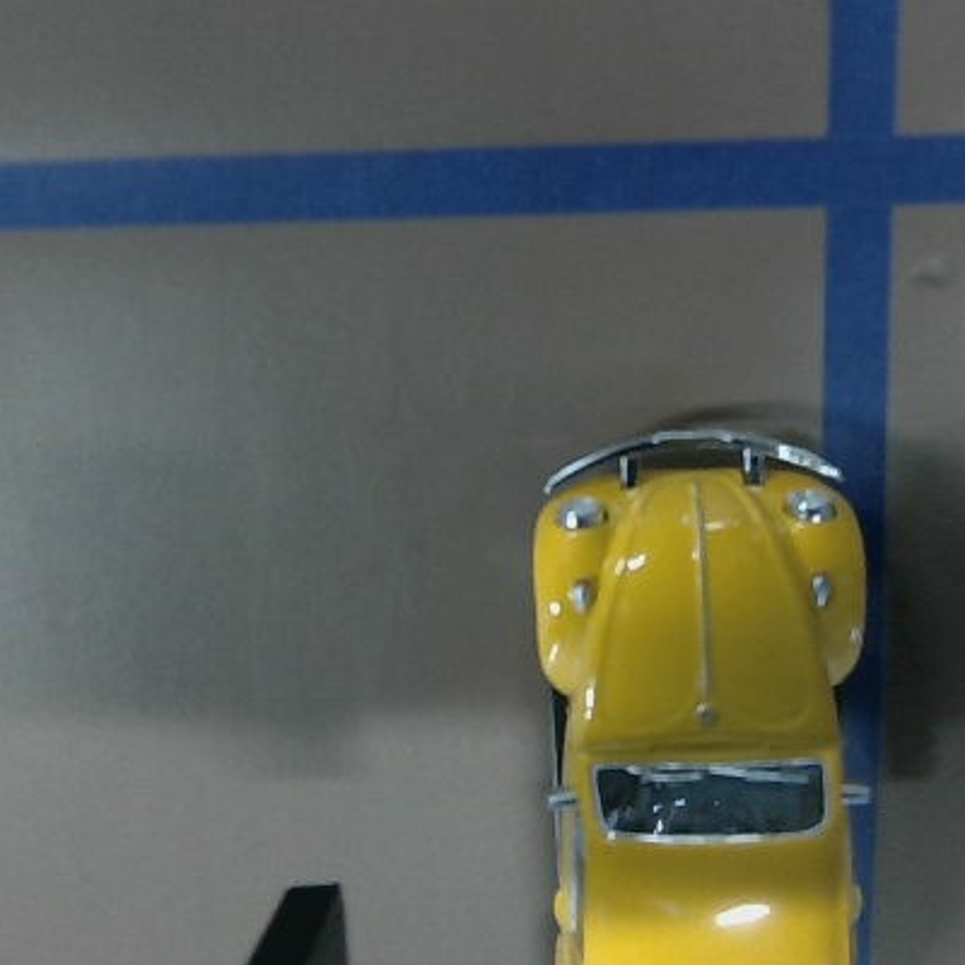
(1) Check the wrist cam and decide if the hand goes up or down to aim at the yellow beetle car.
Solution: Up
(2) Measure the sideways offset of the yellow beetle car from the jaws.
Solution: 0.4 cm to the right
